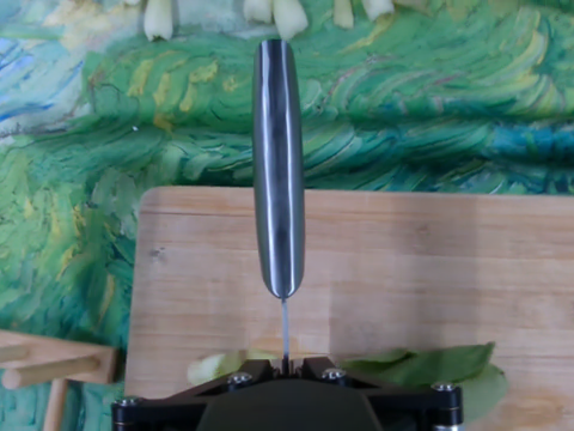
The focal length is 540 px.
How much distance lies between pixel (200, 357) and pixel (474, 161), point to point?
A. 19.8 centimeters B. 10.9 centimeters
A. 19.8 centimeters
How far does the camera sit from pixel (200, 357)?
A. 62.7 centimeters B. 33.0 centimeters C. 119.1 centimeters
B. 33.0 centimeters
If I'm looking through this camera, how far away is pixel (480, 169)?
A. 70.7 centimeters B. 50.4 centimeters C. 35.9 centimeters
C. 35.9 centimeters
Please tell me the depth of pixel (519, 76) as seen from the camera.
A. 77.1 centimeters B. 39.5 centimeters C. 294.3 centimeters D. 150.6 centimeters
B. 39.5 centimeters
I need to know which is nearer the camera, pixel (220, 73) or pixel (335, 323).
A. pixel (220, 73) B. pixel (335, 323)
B. pixel (335, 323)
